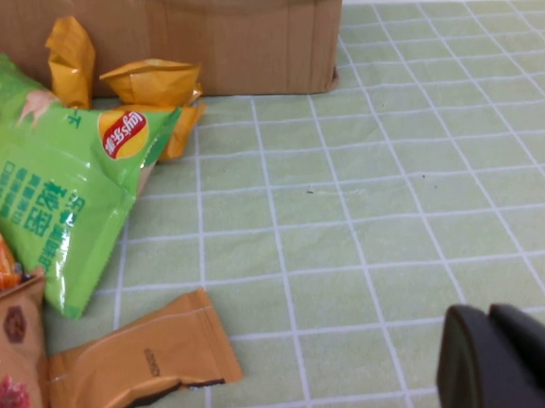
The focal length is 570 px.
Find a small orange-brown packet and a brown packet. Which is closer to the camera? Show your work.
Small orange-brown packet: at (72, 59), depth ≈ 39.4 cm
Brown packet: at (175, 348), depth ≈ 27.0 cm
Comparison: 27.0 < 39.4
Closer: brown packet
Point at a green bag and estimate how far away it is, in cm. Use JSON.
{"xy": [57, 169], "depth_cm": 31.0}
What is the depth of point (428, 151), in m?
0.418
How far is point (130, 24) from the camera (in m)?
0.414
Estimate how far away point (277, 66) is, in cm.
45.4
